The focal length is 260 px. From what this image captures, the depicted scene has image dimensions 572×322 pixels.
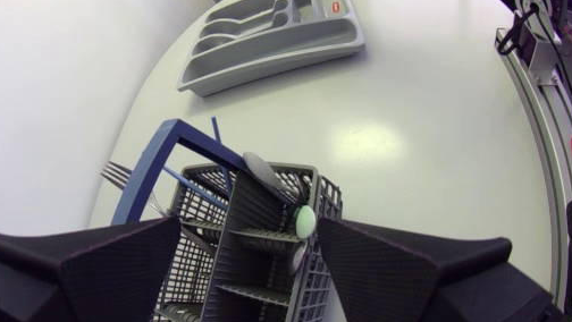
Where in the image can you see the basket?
[242,277]

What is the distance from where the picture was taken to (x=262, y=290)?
0.221 meters

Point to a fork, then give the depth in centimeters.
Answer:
[117,175], 21.9 centimeters

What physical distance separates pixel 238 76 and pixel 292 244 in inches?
13.29

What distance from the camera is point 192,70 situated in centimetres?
49.3

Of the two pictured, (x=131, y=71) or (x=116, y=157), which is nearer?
(x=116, y=157)

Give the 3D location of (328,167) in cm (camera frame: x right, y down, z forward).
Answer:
(5.5, 0.8, 33.0)

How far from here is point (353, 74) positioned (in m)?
0.378

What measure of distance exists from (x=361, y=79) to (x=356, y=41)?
0.205 ft

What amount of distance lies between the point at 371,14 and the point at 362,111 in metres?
0.237

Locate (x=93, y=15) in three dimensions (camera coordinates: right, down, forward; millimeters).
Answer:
(-547, -436, 507)

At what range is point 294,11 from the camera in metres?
0.460

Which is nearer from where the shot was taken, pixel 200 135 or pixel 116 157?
pixel 200 135

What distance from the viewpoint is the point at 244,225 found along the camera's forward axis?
0.762 ft

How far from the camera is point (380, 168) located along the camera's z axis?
0.990ft

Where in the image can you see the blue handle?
(162, 158)

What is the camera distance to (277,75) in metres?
0.445

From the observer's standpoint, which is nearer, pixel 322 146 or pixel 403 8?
pixel 322 146

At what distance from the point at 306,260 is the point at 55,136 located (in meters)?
0.638

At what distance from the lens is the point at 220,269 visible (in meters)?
0.201
